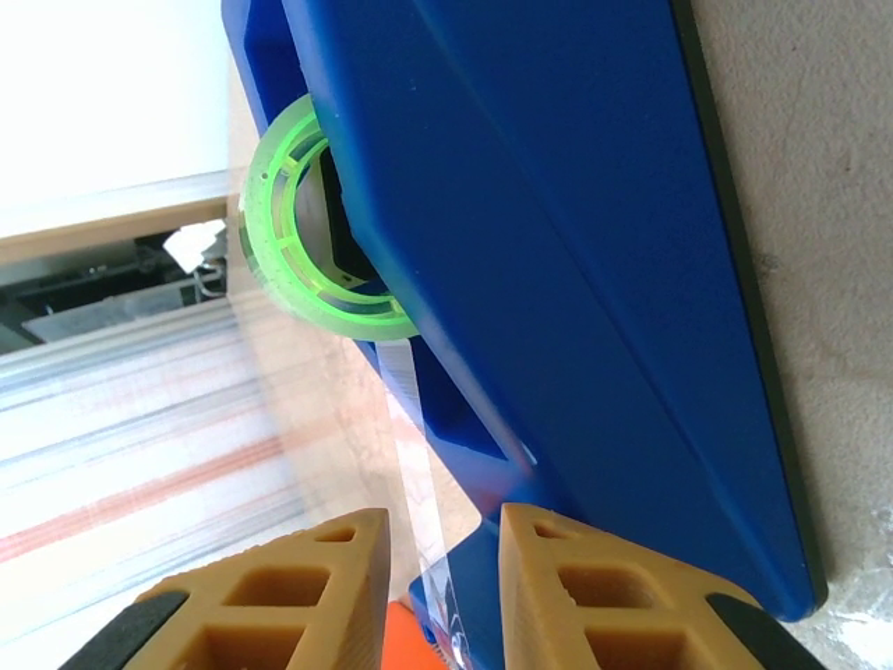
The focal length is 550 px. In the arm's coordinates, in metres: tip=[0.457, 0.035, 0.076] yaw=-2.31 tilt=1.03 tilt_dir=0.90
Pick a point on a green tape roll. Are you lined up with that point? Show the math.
Green tape roll: at (293, 145)
Spot straight below the gripper: (510, 499)
Gap right in the image ≈ -0.028 m
Gap up in the image ≈ 0.060 m
Image right, in the arm's axes = (cos(yaw), sin(yaw)) = (cos(-2.31), sin(-2.31)) = (-0.674, -0.739)
Image up, in the arm's axes = (-sin(yaw), cos(yaw)) = (0.739, -0.674)
Move = gap right * image right + gap up * image up = -0.028 * (-0.674, -0.739) + 0.060 * (0.739, -0.674) = (0.063, -0.020) m
New position = tip + move = (0.457, 0.035) + (0.063, -0.020) = (0.520, 0.015) m
Distance to move = sqrt(0.063^2 + (-0.020)^2) = 0.066 m
Lined up (within 0.02 m)? 0.066 >= 0.02, so no
